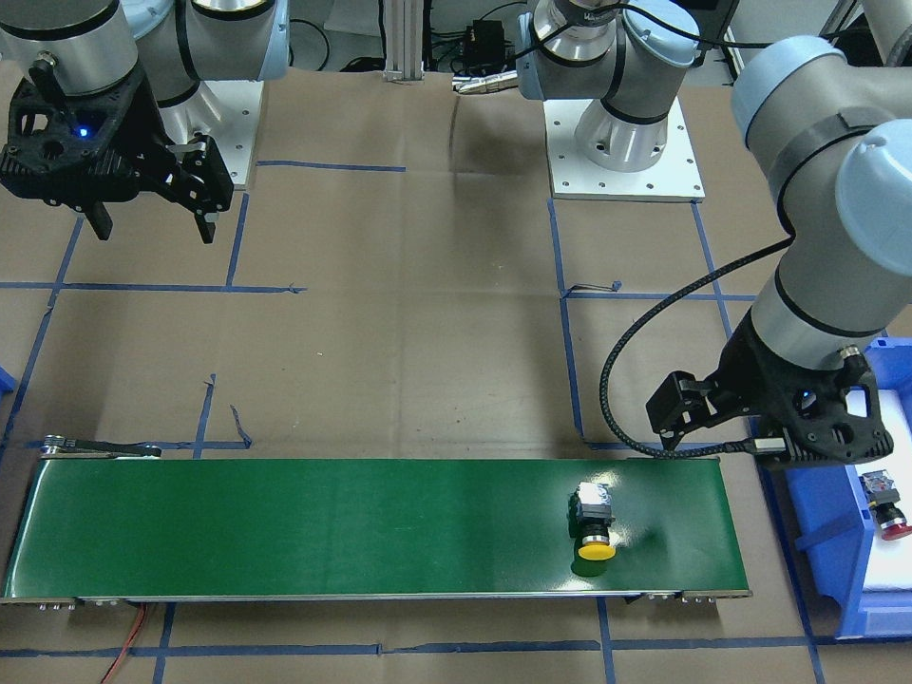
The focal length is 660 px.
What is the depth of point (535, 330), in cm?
95.1
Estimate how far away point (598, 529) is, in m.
0.72
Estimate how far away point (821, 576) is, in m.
0.78
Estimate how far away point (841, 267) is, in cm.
37.2
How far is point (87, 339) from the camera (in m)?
0.91
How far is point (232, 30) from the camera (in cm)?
89.8
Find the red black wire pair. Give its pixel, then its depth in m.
(143, 610), 0.735 m
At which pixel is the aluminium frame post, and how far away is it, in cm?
(403, 19), 108.7 cm
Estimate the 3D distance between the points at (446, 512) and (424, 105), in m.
0.73
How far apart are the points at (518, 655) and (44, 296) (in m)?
0.80
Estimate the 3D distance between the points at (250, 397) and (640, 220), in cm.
65.5
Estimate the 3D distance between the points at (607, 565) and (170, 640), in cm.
48.6
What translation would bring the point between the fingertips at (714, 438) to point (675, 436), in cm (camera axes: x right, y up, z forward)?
-4.8, 0.7, -3.6
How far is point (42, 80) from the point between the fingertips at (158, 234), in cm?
18.6
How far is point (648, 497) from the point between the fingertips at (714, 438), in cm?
18.7
